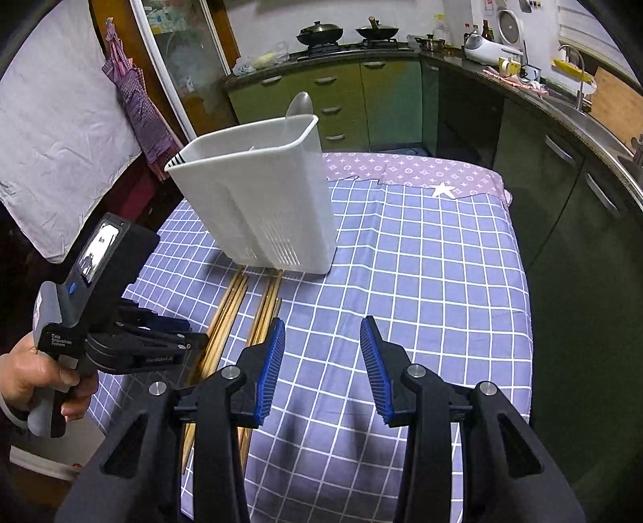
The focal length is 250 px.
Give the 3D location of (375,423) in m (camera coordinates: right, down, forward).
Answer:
(0.049, 0.135, 0.178)

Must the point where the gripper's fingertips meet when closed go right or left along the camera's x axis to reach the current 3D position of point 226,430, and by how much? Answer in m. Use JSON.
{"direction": "left", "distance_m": 0.026}

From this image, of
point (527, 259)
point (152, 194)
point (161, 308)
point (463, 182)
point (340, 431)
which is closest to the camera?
point (340, 431)

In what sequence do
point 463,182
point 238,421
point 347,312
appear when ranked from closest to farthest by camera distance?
point 238,421 → point 347,312 → point 463,182

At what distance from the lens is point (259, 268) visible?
0.306 metres

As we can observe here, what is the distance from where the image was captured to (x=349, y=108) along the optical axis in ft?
4.669

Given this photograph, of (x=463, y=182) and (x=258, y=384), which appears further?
(x=463, y=182)

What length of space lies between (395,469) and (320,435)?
7.3 cm

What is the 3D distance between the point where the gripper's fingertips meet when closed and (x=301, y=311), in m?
0.131

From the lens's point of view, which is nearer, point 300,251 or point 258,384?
point 258,384

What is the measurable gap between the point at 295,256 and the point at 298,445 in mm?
188

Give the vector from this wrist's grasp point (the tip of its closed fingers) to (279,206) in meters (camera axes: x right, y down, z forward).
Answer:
(-0.034, -0.086, 0.072)

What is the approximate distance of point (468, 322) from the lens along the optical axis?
210 millimetres

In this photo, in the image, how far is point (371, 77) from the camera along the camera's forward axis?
48.13 inches

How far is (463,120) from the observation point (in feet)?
2.901

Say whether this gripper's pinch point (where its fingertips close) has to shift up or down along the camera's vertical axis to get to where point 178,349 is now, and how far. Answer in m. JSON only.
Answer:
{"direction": "down", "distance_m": 0.028}

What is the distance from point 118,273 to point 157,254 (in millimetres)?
296

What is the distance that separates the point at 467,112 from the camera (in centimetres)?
81.8

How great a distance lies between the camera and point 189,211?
17.05 inches

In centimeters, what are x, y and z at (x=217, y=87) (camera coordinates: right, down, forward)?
(-67.1, -117.8, 121.6)

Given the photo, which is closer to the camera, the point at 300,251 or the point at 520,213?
the point at 300,251

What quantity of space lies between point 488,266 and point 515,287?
4.3 cm

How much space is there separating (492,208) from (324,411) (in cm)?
33.6

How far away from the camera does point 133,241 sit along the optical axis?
0.434 feet

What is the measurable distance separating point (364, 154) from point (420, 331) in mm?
332

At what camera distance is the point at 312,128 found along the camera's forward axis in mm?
165

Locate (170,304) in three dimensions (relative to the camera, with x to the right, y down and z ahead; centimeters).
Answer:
(-20.8, 5.4, 30.1)
